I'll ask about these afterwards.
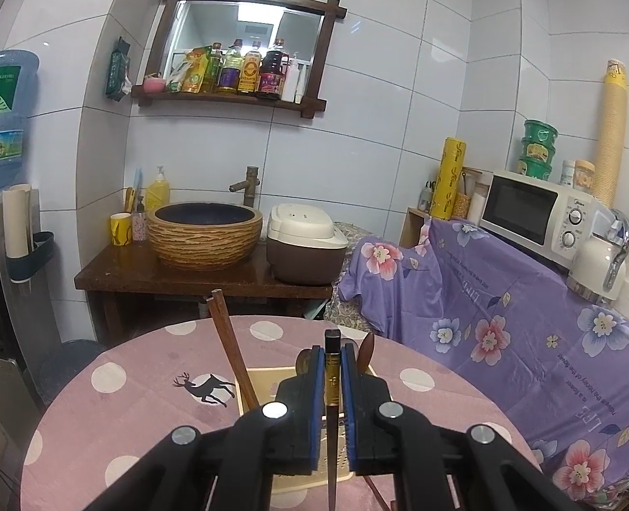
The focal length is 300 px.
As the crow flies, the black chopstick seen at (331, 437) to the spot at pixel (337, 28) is 1377 millimeters.
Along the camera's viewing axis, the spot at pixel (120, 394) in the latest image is 350 millimeters out.
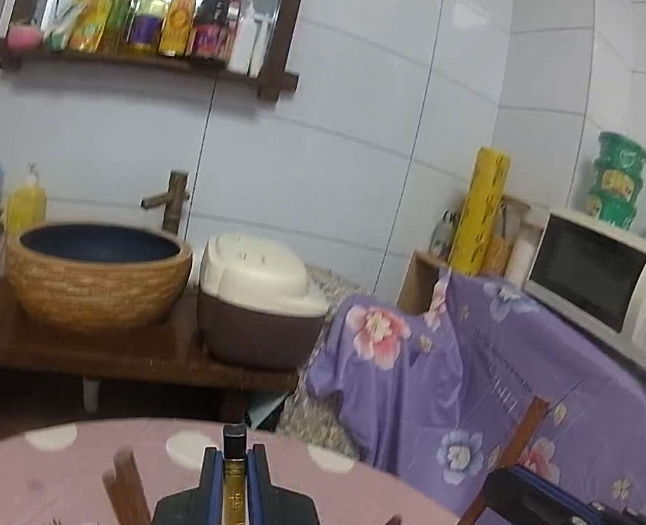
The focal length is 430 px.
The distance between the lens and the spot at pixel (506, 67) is 1296 millimeters.
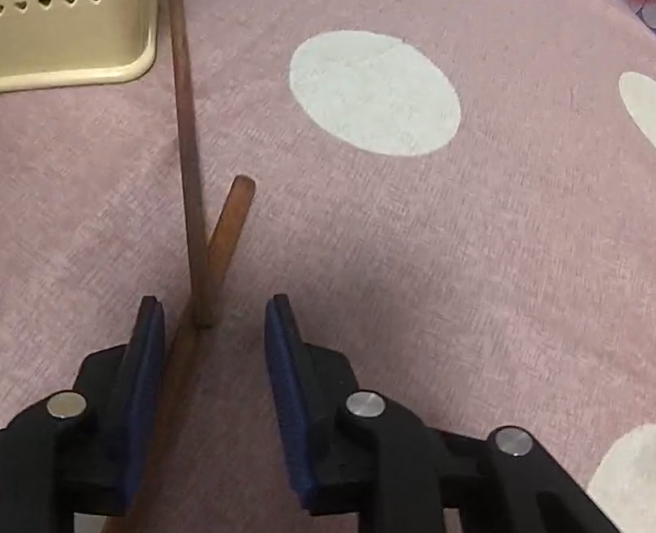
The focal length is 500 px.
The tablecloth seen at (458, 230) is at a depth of 159 millimeters.
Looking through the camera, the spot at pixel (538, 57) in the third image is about 218 millimeters away.
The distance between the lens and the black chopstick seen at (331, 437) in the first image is 111 millimeters.
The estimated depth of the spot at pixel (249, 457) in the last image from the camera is 116 millimeters.
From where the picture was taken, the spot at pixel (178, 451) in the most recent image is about 113 millimeters away.
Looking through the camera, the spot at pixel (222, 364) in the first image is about 477 millimeters away.
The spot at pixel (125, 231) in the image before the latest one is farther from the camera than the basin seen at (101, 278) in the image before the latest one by 294 millimeters.
